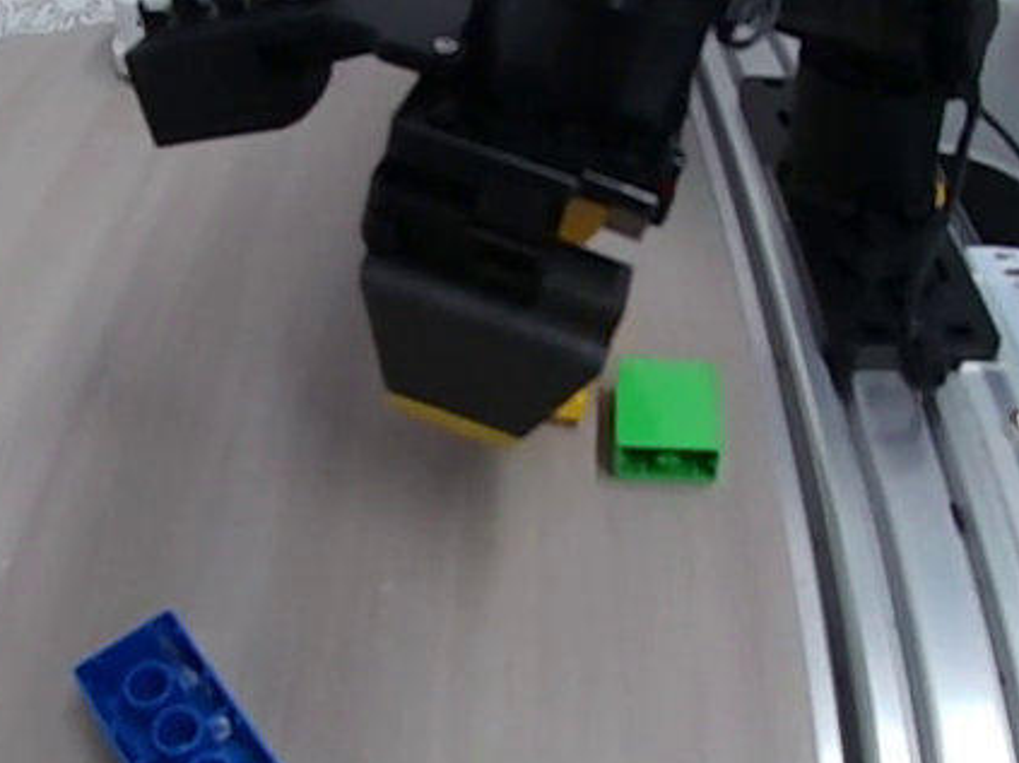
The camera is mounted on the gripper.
in the picture, is the blue brick at (x=189, y=742) down or up relative to the square green brick at (x=666, y=420)?
A: up
B: down

B: down

From this view, does the square green brick at (x=666, y=420) appear wider than 5.2 centimetres?
A: No
B: Yes

A: No

Compared with the square green brick at (x=666, y=420), is the blue brick at (x=189, y=742) on the right or the left in the picture?
A: right
B: left

B: left

